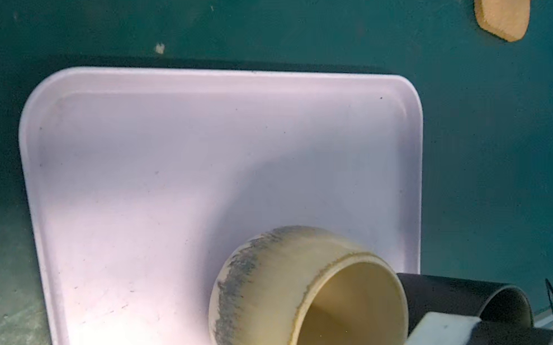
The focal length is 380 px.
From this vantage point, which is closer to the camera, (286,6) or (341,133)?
(286,6)

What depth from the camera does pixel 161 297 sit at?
0.213m

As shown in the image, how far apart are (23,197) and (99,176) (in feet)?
0.129

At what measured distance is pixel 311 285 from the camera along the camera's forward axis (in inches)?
7.26

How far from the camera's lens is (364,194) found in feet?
1.071

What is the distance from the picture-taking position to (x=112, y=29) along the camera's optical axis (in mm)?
201

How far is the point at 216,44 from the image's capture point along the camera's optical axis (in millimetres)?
242

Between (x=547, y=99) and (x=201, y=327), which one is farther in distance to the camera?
(x=547, y=99)

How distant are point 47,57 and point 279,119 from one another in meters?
0.148

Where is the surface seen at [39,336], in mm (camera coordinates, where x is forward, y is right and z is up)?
(171, -125, -81)

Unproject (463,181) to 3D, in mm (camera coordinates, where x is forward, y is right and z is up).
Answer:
(421, 179, -14)

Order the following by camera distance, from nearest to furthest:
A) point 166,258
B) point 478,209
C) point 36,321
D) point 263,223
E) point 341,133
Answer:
1. point 36,321
2. point 166,258
3. point 263,223
4. point 341,133
5. point 478,209

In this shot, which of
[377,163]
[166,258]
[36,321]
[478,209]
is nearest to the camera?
[36,321]

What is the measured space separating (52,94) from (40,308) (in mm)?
104

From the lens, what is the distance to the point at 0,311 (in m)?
0.159

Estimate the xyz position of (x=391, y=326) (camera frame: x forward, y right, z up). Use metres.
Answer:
(0.224, 0.064, -0.085)

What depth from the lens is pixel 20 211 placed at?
16.8cm

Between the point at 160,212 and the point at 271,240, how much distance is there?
0.067 metres

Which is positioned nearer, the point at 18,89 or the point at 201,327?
the point at 18,89

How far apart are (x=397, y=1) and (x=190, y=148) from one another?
217 mm

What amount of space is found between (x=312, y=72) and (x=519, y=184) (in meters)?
0.333

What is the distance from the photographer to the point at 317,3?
0.965ft

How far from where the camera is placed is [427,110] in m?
0.380
